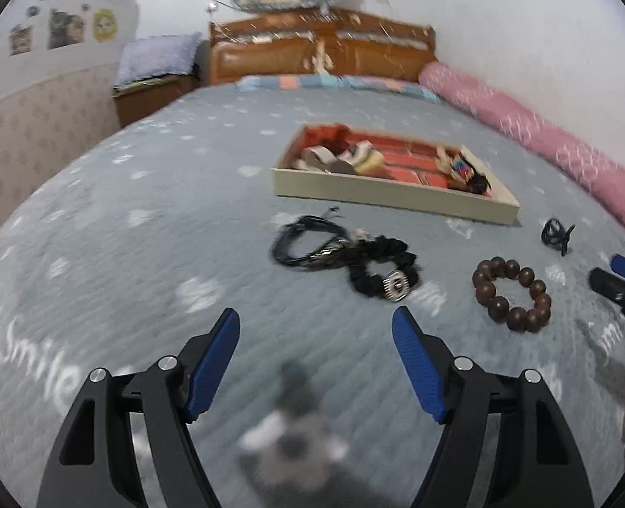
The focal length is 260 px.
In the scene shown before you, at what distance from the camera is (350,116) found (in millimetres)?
687

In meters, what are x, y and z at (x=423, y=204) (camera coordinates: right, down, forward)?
(0.132, -0.058, 0.287)

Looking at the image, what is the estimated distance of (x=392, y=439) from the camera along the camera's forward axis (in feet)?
0.362

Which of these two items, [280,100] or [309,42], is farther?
[309,42]

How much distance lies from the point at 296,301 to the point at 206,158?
338mm

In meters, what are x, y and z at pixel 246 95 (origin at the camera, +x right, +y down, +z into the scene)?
(-0.323, -0.774, 1.081)

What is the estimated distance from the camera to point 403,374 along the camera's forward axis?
0.141 metres

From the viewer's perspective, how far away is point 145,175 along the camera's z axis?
358mm

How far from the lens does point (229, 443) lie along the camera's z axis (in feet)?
0.349

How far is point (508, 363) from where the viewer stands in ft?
0.445

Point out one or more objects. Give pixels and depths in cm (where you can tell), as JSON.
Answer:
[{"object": "gray blanket", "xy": [145, 179], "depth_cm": 34.7}, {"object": "black scrunchie", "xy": [382, 272]}]

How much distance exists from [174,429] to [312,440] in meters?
0.093

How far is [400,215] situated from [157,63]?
77.91 inches

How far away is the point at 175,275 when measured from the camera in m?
0.203

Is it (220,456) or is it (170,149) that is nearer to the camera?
(220,456)

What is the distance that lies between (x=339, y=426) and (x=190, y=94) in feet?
5.717

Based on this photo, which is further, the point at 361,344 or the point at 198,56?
the point at 198,56

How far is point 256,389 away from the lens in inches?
5.24
